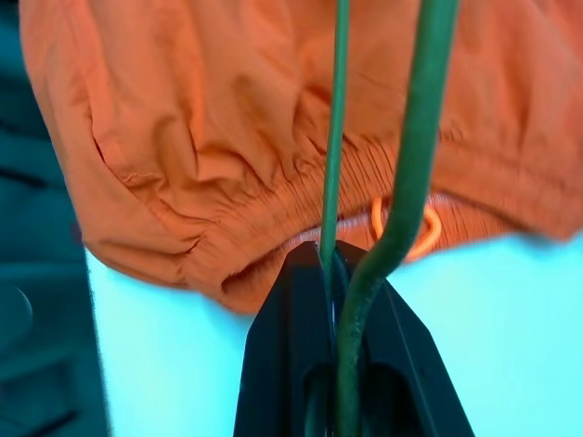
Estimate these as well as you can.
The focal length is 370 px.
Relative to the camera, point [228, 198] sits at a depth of 158 millimetres.
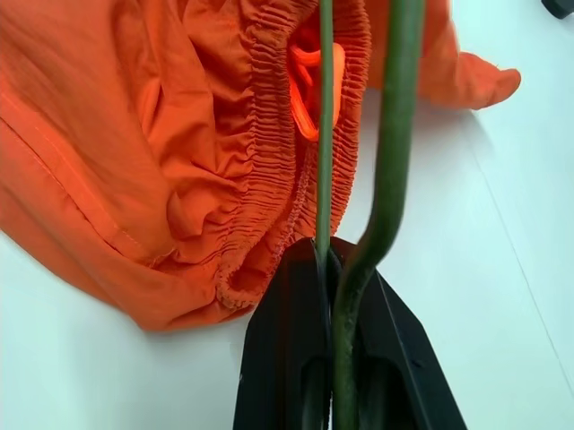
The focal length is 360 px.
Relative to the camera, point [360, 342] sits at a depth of 61 millimetres.
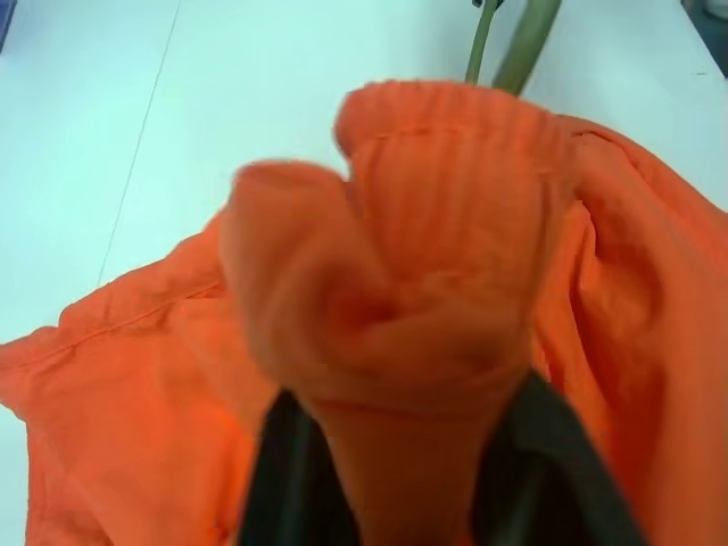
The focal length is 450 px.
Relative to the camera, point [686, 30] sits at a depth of 256 millimetres.
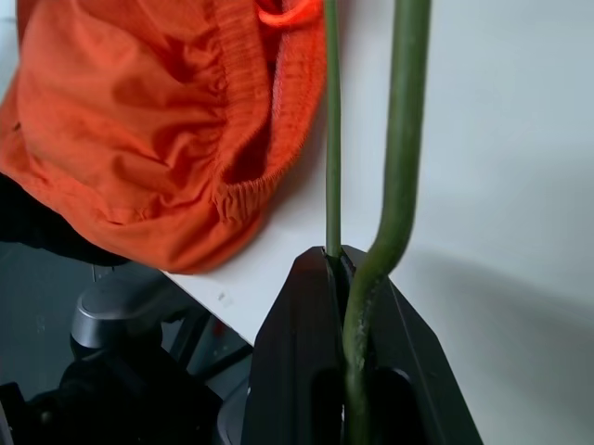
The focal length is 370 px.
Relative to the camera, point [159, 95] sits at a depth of 181 millimetres.
